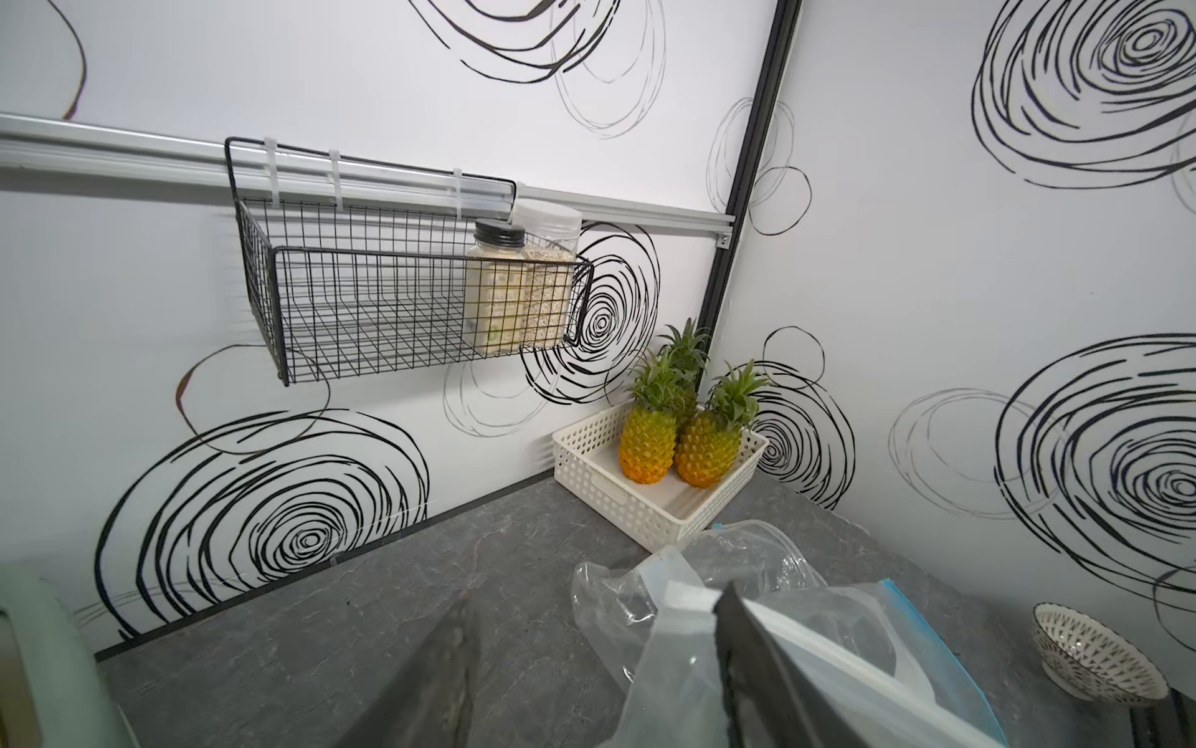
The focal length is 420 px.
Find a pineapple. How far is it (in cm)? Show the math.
Pixel: (707, 447)
Edges: (690, 483), (750, 361)
Size in the image = √((750 − 690)² + (483 − 361)²) = 136 px
Real size ≈ 22.3 cm
Depth = focal length × real size / size in the image = 420 × 22.3 / 136 = 68.9 cm
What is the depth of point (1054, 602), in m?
0.599
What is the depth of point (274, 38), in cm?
33.4
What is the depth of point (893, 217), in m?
0.673
